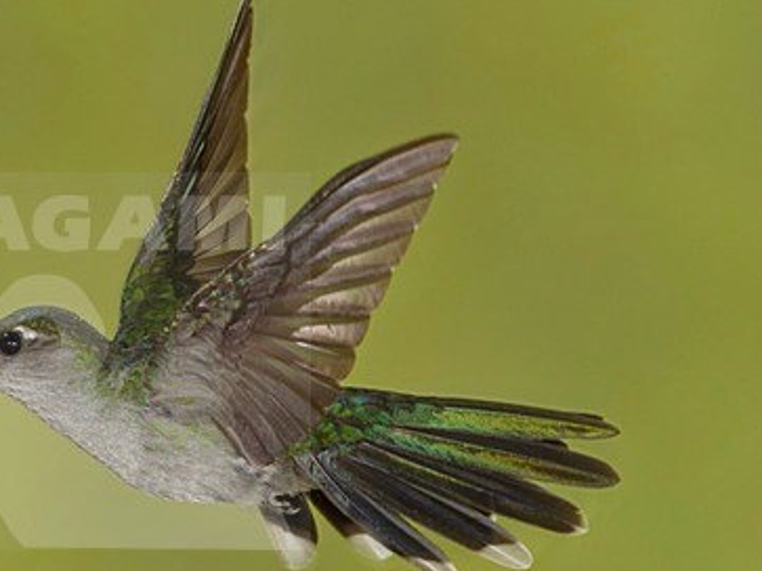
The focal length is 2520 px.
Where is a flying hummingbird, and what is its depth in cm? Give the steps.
Pixel: (280, 368)
Endpoints: (22, 311), (582, 519)
Apparent size = √((582 − 22)² + (519 − 311)²) = 597 px
Physical size ≈ 9.8 cm
Distance from the camera = focal length × physical size ÷ apparent size = 2520 × 9.8 ÷ 597 = 41.4 cm
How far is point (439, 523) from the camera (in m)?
0.42
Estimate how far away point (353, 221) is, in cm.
36.4
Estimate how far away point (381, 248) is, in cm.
36.1
